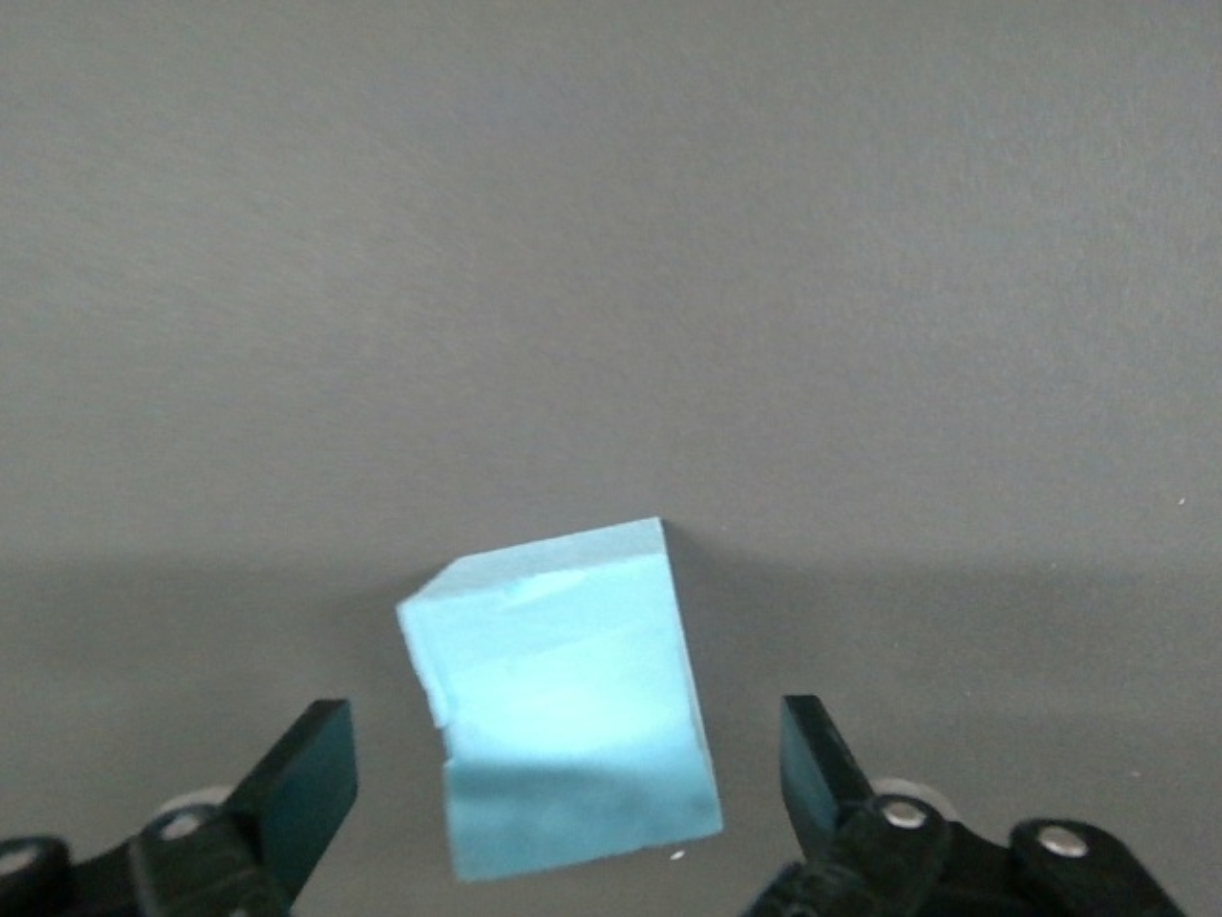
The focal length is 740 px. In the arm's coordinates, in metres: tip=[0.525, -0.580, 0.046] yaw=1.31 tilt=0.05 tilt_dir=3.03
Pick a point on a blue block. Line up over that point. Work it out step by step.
Blue block: at (545, 644)
Where the gripper would land: (570, 746)
Gap right in the picture ~ -0.004 m
Gap up in the picture ~ 0.024 m
Picture right, in the arm's axes = (cos(yaw), sin(yaw)) = (cos(1.31), sin(1.31)) = (0.258, 0.966)
Picture up, in the arm's axes = (-sin(yaw), cos(yaw)) = (-0.966, 0.258)
Move = gap right * picture right + gap up * picture up = -0.004 * (0.258, 0.966) + 0.024 * (-0.966, 0.258) = (-0.024, 0.002) m
New position = tip + move = (0.525, -0.580) + (-0.024, 0.002) = (0.501, -0.578) m
Length of the move = sqrt((-0.024)**2 + 0.002**2) = 0.024 m
Lined up before the move (within 0.02 m)? 0.024 >= 0.02, so no
